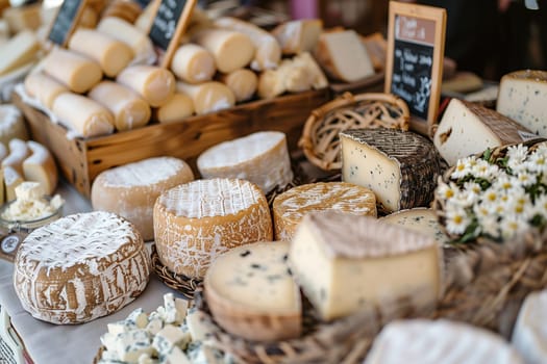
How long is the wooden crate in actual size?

About 0.42 meters.

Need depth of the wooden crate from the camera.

About 1.21 meters.

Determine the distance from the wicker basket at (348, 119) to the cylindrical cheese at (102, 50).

About 0.38 meters.

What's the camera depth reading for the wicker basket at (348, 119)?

About 1.22 meters.

